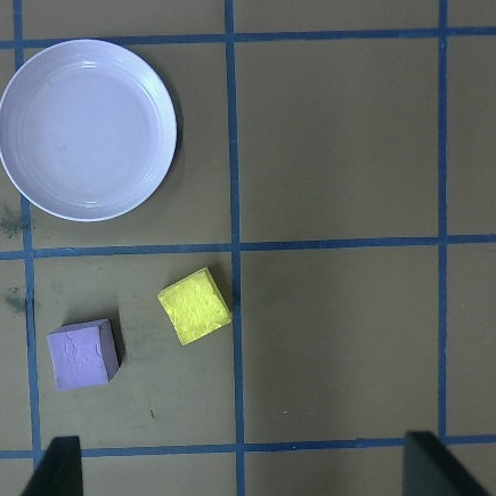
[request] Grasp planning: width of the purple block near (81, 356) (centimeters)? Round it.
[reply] 7 cm
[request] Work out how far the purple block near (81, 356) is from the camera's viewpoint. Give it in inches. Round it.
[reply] 22 in
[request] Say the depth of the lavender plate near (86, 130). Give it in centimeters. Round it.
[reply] 60 cm
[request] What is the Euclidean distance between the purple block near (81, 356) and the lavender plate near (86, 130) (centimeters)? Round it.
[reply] 25 cm
